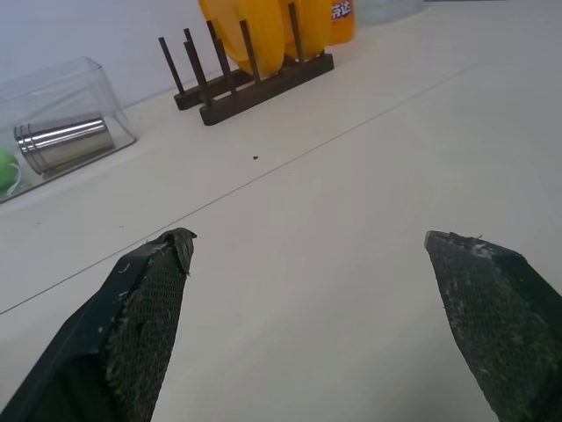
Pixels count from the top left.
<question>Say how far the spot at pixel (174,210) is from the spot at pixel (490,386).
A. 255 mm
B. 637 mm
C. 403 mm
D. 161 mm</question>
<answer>A</answer>
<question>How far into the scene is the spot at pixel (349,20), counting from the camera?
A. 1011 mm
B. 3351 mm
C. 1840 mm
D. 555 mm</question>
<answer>D</answer>
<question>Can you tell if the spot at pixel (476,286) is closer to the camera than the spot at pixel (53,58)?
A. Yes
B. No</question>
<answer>A</answer>
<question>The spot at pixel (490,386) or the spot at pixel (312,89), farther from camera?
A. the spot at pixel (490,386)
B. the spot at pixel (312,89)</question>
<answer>B</answer>
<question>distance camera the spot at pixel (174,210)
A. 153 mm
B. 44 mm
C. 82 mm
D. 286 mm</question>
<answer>D</answer>
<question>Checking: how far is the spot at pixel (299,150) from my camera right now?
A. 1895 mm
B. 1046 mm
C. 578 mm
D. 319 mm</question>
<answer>D</answer>
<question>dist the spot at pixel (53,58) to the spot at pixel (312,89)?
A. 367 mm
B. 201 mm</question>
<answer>A</answer>
